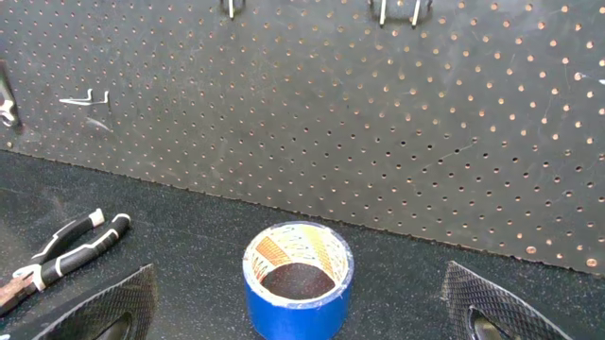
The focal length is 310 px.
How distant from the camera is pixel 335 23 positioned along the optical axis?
30.0 centimetres

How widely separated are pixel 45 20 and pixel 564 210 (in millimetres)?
635

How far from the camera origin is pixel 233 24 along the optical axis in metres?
0.329

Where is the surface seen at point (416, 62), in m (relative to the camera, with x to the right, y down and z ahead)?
(0.109, -0.104, 0.292)

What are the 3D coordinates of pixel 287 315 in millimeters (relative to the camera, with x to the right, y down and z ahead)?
(-9, 99, 213)

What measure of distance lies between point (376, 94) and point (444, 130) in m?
0.076

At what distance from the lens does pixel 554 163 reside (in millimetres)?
287

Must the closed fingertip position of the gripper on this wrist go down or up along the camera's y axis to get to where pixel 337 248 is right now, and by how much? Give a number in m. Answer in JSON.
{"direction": "down", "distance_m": 0.030}

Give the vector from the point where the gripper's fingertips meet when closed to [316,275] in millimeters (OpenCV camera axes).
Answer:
(14, 67, 195)

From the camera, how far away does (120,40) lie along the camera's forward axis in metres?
0.373

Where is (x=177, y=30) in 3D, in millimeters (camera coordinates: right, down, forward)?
(-140, -161, 349)

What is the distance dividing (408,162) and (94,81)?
408 mm

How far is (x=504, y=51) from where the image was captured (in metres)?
0.269

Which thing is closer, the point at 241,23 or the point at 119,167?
the point at 241,23

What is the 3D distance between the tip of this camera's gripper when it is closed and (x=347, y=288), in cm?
14.2

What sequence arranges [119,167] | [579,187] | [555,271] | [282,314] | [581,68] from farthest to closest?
[119,167] > [555,271] > [579,187] > [581,68] > [282,314]

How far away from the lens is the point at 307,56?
1.044 ft

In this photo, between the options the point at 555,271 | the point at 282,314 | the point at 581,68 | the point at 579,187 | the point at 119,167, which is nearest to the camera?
the point at 282,314

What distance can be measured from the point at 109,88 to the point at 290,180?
0.267 m

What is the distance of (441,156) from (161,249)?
304 mm

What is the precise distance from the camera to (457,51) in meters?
0.279

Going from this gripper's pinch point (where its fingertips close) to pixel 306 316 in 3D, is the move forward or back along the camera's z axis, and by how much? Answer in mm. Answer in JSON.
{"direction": "forward", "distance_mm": 114}

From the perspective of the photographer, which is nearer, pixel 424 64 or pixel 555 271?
pixel 424 64

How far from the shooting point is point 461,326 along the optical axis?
0.289 feet

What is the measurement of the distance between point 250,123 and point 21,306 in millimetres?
266

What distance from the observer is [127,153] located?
427mm

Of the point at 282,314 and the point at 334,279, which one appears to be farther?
the point at 334,279
